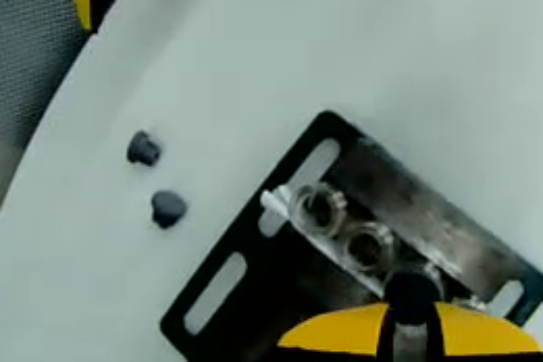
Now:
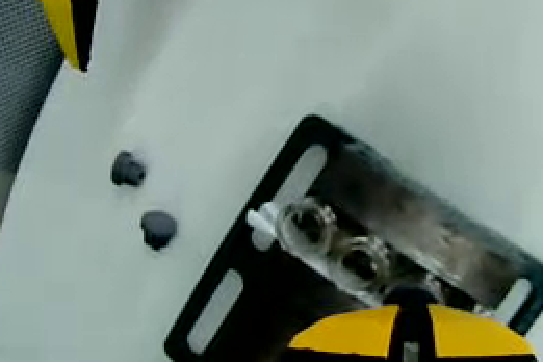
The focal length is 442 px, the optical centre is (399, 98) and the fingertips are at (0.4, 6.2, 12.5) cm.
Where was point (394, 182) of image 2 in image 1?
[402, 175]
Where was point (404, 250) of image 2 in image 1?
[408, 239]
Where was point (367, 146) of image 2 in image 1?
[377, 142]
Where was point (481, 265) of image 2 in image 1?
[480, 259]
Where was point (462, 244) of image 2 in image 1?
[464, 238]
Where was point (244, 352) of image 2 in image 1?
[241, 333]
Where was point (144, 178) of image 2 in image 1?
[158, 158]
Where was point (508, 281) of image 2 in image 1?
[502, 279]
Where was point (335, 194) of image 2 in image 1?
[348, 181]
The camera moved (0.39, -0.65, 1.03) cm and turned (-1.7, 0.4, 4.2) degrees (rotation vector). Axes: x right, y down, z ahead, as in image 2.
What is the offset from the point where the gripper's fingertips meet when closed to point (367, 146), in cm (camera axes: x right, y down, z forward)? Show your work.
Match in image 1: (377, 142)
Lens distortion: small
With the camera's turn undone = (377, 142) rotated by (1.7, -0.4, -4.2) degrees = (377, 130)
Disparity in y = 130 − 146 = -16 px
Pixels from centre = 130 − 98 = 32 px
Depth = (focal length × move down − pixels from centre × move ahead) ÷ disparity = (442 × (-0.65) − 32 × 1.03) ÷ (-16) = (-287.3 − 32.96) ÷ (-16) = -320.26 ÷ (-16) = 20.0 cm
Right of the camera = (x − centre x) × depth ÷ focal length = (367 − 399) × 20.0 ÷ 442 = -1.4 cm
Down from the camera = (y − centre y) × depth ÷ focal length = (146 − 98) × 20.0 ÷ 442 = 2.2 cm
From the fingertips = (right, down, depth) − fingertips = (-1.4, 2.2, 20.0) − (0.4, 6.2, 12.5) = (-1.8, -4.0, 7.5) cm
Between the fingers? no
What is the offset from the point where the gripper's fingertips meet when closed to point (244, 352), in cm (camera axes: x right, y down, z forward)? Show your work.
Match in image 1: (241, 333)
Lens distortion: too large to triangulate
Estimated depth ≈ 17.0 cm
Right of the camera ≈ -7.1 cm
Down from the camera ≈ 11.7 cm
From the fingertips = (right, down, depth) − fingertips = (-7.1, 11.7, 17.0) − (0.4, 6.2, 12.5) = (-7.5, 5.5, 4.5) cm
Between the fingers? no
